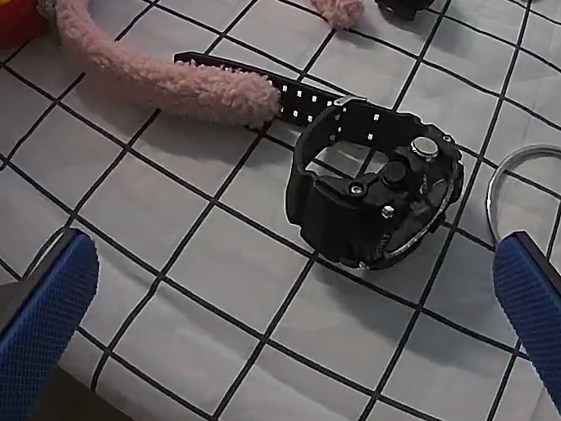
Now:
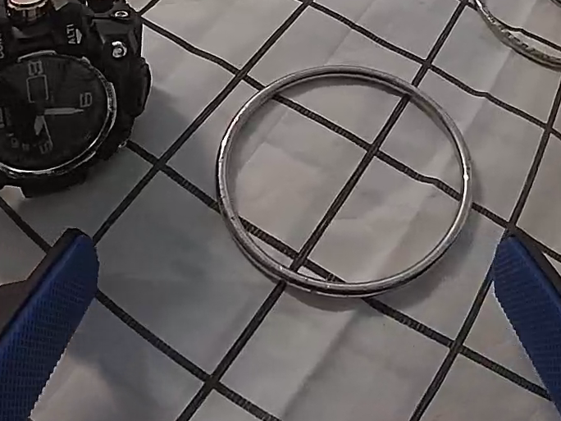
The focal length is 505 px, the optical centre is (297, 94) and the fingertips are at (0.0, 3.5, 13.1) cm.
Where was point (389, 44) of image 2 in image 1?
[555, 125]
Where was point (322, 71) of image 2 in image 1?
[525, 150]
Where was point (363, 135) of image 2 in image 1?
[556, 190]
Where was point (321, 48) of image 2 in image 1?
[519, 133]
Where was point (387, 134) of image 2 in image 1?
out of view
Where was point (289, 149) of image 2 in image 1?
[521, 205]
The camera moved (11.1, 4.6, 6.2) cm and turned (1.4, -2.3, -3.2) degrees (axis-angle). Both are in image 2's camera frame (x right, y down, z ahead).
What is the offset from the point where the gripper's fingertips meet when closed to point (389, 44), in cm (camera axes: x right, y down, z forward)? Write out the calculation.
Match in image 1: (555, 125)
Lens distortion: too large to triangulate
Estimated depth ~ 17.0 cm
Right of the camera = (x - centre x) * depth / focal length = (389 - 297) * 17.0 / 505 = 3.1 cm
Down from the camera = (y - centre y) * depth / focal length = (44 - 94) * 17.0 / 505 = -1.7 cm
From the fingertips = (right, down, depth) - fingertips = (3.1, -1.7, 17.0) - (0.0, 3.5, 13.1) = (3.1, -5.2, 3.9) cm
Between the fingers? no
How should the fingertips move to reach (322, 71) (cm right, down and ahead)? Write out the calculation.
Match in image 1: (525, 150)
Lens distortion: too large to triangulate
Estimated depth ~ 16.0 cm
Right of the camera = (x - centre x) * depth / focal length = (322 - 297) * 16.0 / 505 = 0.8 cm
Down from the camera = (y - centre y) * depth / focal length = (71 - 94) * 16.0 / 505 = -0.7 cm
From the fingertips = (right, down, depth) - fingertips = (0.8, -0.7, 16.0) - (0.0, 3.5, 13.1) = (0.8, -4.2, 2.9) cm
Between the fingers? no
